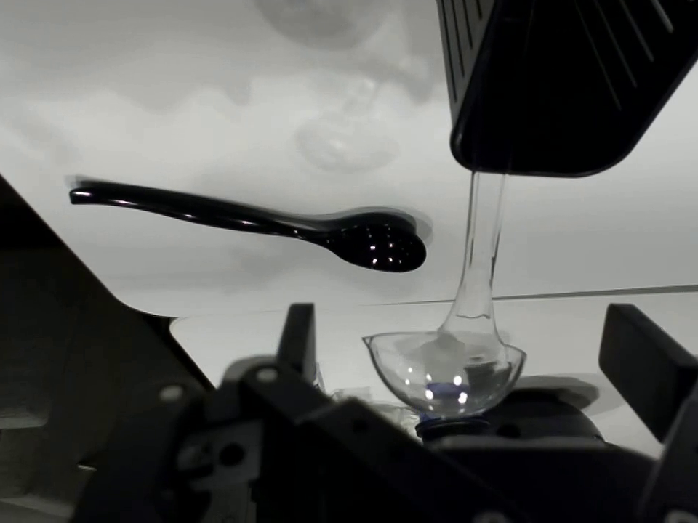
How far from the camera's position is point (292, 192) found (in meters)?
0.368

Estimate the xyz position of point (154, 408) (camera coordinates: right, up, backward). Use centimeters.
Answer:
(-3.8, -2.8, -10.4)

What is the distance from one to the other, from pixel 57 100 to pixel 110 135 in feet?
0.107

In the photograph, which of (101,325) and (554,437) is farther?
(101,325)

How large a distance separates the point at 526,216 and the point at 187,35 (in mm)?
263

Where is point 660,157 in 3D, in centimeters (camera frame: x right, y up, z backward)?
(20.6, 6.9, -35.0)

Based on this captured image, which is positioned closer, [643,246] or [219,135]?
[219,135]

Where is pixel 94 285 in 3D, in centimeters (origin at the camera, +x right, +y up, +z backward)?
(-73.3, -7.0, -154.6)

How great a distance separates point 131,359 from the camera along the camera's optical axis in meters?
1.771

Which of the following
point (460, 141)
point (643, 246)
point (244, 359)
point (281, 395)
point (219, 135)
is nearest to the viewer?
point (281, 395)

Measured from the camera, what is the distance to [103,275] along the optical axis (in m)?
0.451

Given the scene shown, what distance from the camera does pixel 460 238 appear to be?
0.423m

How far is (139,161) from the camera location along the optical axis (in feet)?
1.109

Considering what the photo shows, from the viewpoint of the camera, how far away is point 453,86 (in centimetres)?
18.3

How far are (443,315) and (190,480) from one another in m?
0.461

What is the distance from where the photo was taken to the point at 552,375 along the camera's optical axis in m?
0.717

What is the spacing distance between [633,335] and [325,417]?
9.2 centimetres

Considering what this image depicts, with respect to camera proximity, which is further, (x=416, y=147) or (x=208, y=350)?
(x=208, y=350)

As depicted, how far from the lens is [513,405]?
2.472 feet

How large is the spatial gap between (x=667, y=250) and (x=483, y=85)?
1.182ft

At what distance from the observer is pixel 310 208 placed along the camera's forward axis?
38.2cm

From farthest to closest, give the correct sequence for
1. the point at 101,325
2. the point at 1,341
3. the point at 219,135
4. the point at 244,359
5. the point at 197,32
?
1. the point at 101,325
2. the point at 1,341
3. the point at 244,359
4. the point at 219,135
5. the point at 197,32

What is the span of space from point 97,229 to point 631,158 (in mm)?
377
